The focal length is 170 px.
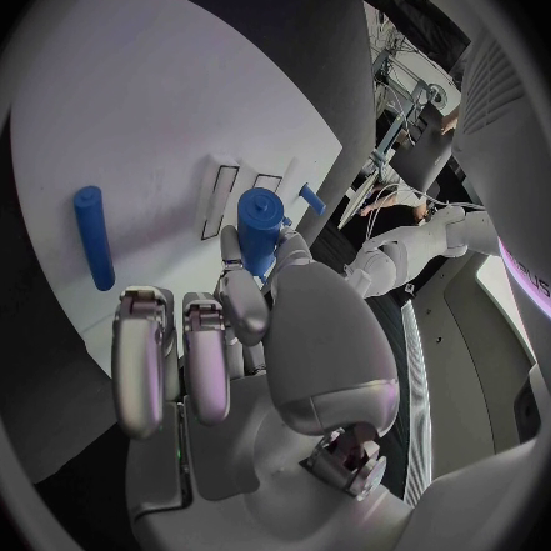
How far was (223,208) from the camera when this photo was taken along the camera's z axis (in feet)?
0.424

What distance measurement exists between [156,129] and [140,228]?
5.2cm

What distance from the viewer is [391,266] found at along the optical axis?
0.311 metres

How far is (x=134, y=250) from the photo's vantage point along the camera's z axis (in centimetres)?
9.2

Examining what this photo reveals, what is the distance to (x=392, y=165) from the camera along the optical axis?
41.36 inches

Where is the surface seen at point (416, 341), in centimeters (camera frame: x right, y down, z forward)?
(207.4, 77.2, 189.2)

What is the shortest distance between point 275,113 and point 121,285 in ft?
0.545

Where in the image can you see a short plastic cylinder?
(260, 220)

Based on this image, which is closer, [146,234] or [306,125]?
[146,234]

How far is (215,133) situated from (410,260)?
1.378 ft

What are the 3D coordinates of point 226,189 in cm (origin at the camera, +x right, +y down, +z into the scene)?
(-3.7, -5.3, 11.8)

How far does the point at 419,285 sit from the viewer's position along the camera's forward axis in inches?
92.99

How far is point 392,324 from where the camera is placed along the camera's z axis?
2.065m

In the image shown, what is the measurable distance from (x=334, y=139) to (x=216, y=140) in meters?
0.221

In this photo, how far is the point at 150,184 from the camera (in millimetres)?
76

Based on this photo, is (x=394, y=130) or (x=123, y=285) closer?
(x=123, y=285)

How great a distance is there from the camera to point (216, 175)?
102mm

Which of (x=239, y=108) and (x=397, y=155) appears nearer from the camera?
(x=239, y=108)
